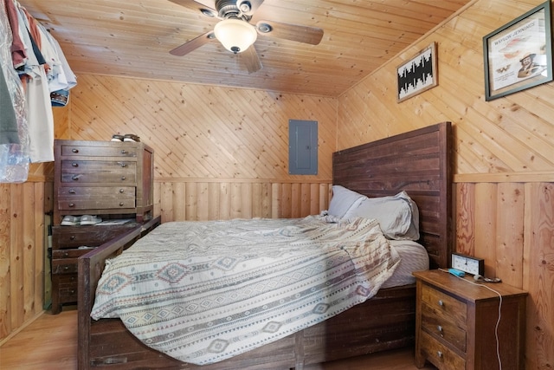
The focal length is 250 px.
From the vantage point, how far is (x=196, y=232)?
2.19 meters

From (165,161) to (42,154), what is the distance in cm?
155

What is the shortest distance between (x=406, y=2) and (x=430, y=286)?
1902mm

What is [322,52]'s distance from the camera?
2.43m

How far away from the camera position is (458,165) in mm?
1849

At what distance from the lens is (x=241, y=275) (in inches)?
56.7

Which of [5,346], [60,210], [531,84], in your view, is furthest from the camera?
[60,210]

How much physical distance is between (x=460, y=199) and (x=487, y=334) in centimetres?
87

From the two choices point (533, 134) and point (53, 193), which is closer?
point (533, 134)

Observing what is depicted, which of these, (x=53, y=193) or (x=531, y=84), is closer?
(x=531, y=84)

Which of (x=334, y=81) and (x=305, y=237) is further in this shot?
(x=334, y=81)

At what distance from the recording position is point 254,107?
3.37m

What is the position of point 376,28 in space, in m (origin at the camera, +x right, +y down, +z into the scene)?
(0.81, -1.27, 2.06)

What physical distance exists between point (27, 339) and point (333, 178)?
11.2ft

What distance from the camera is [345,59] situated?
2.57 meters

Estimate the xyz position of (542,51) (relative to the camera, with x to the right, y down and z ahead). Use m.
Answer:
(1.43, -0.72, 1.37)

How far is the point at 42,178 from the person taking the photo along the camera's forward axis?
2361 mm

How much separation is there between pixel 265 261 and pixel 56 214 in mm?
2118

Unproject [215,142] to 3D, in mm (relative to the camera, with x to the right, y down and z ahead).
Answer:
(-783, -544, 3256)

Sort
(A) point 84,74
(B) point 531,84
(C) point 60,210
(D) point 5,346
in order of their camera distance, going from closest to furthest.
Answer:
(B) point 531,84, (D) point 5,346, (C) point 60,210, (A) point 84,74

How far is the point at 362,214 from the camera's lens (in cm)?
236

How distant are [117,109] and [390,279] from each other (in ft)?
10.9

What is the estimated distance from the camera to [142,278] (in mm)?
1324
